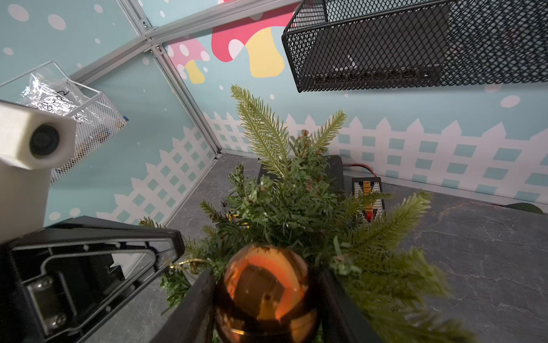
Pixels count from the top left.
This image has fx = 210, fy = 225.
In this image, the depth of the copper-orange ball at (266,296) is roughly 7.4 cm.
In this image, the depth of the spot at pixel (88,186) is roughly 54.2 cm.
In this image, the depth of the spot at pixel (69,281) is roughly 11.9 cm.
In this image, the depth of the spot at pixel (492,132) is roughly 40.0 cm.
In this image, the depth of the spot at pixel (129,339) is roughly 47.1 cm.
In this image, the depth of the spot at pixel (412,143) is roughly 48.4 cm.
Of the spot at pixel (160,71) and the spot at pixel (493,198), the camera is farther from the spot at pixel (160,71).
